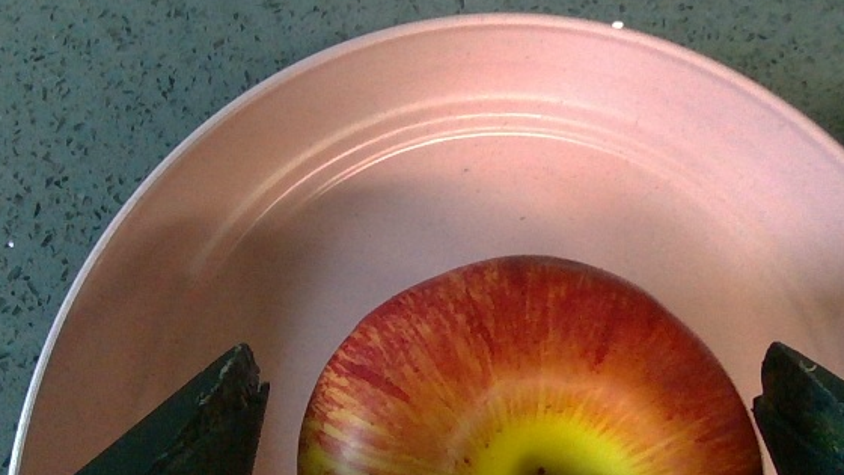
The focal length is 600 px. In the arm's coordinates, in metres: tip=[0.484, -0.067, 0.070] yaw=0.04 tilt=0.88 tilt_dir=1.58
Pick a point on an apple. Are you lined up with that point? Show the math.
Apple: pixel (532, 427)
Going straight down, the gripper lands at: (498, 352)
Offset right in the image ≈ 0.002 m
Offset up in the image ≈ -0.013 m
Image right, in the arm's axes = (cos(yaw), sin(yaw)) = (cos(0.04), sin(0.04)) = (0.999, 0.040)
Image up, in the arm's axes = (-sin(yaw), cos(yaw)) = (-0.040, 0.999)
Move = offset right × image right + offset up × image up = 0.002 × (0.999, 0.040) + (-0.013) × (-0.040, 0.999) = (0.003, -0.013) m
New position = tip + move = (0.484, -0.067) + (0.003, -0.013) = (0.487, -0.080) m
Length of the move = √(0.003² + (-0.013)²) = 0.013 m
Lined up (within 0.02 m)? 0.013 < 0.02, so yes
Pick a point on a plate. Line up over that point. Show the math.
Plate: pixel (461, 59)
Going straight down, the gripper lands at: (498, 352)
Offset right in the image ≈ -0.005 m
Offset up in the image ≈ 0.076 m
Image right, in the arm's axes = (cos(yaw), sin(yaw)) = (cos(0.04), sin(0.04)) = (0.999, 0.040)
Image up, in the arm's axes = (-sin(yaw), cos(yaw)) = (-0.040, 0.999)
Move = offset right × image right + offset up × image up = -0.005 × (0.999, 0.040) + 0.076 × (-0.040, 0.999) = (-0.008, 0.076) m
New position = tip + move = (0.484, -0.067) + (-0.008, 0.076) = (0.476, 0.009) m
Length of the move = √((-0.008)² + 0.076²) = 0.076 m
Lined up before the move (within 0.02 m)? 0.076 ≥ 0.02, so no
